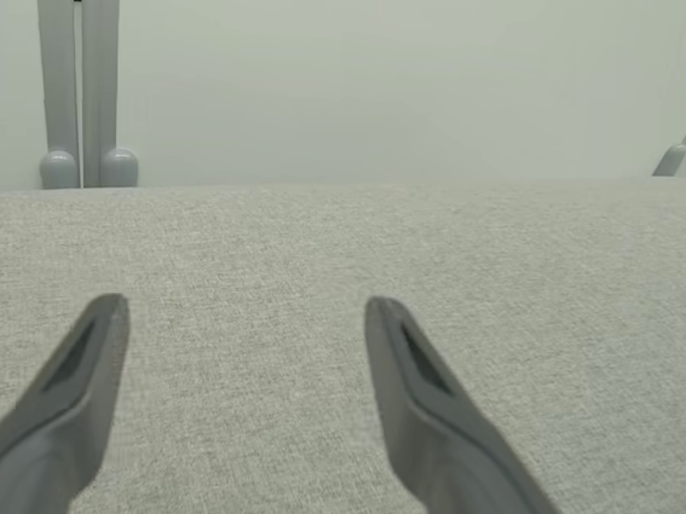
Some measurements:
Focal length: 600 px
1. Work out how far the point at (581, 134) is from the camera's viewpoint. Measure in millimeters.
1003 mm
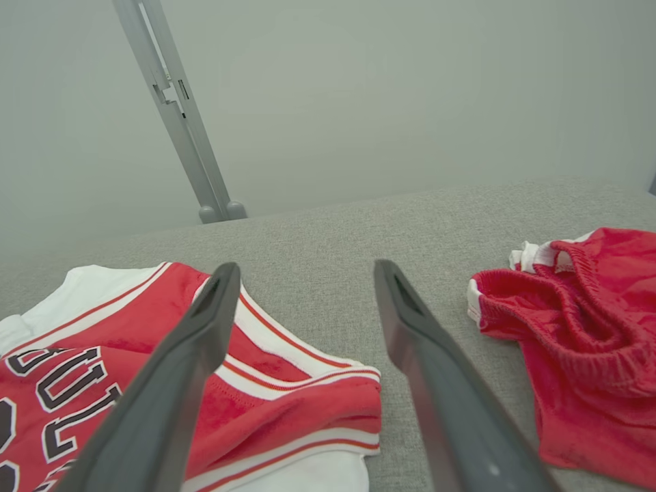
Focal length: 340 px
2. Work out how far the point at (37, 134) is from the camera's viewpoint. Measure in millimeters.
631 mm
